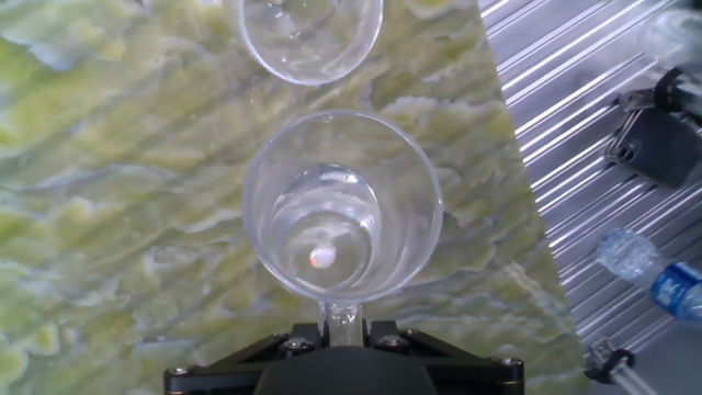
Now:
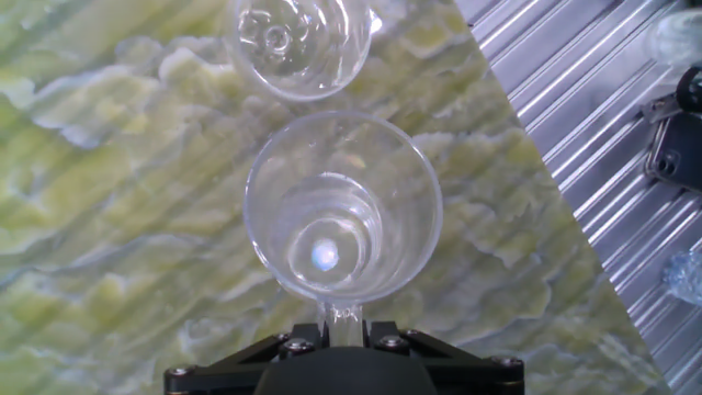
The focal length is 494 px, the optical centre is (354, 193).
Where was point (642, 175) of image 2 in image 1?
[602, 157]
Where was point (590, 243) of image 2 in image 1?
[540, 212]
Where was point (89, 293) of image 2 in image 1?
[55, 213]
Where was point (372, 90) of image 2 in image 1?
hidden
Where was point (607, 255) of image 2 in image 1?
[554, 223]
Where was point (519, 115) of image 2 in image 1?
[503, 89]
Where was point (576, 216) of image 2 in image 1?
[533, 188]
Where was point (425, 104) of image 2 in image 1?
[415, 67]
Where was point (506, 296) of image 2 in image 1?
[454, 251]
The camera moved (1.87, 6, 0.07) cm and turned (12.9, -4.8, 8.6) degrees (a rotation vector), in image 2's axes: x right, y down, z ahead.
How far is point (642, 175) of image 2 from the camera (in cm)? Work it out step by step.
Same point in image 1: (602, 157)
Lens distortion: small
With the camera's turn undone = (602, 157) rotated by (-12.9, 4.8, -8.6) degrees = (656, 227)
Parallax in y = 227 - 175 = 52 px
Pixels from centre = 227 - 193 = 34 px
Depth = (focal length * move down - pixels from centre * move ahead) / parallax = (494 * 6 - 34 * 0.07) / 52 = (2964 - 2.38) / 52 = 2961.62 / 52 = 57.0 cm
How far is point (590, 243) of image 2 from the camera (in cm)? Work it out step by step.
Same point in image 1: (540, 212)
Lens distortion: small
With the camera's turn undone = (540, 212) rotated by (-12.9, 4.8, -8.6) degrees = (605, 295)
Parallax in y = 295 - 243 = 52 px
Pixels from centre = 295 - 193 = 102 px
Depth = (focal length * move down - pixels from centre * move ahead) / parallax = (494 * 6 - 102 * 0.07) / 52 = (2964 - 7.14) / 52 = 2956.86 / 52 = 56.9 cm
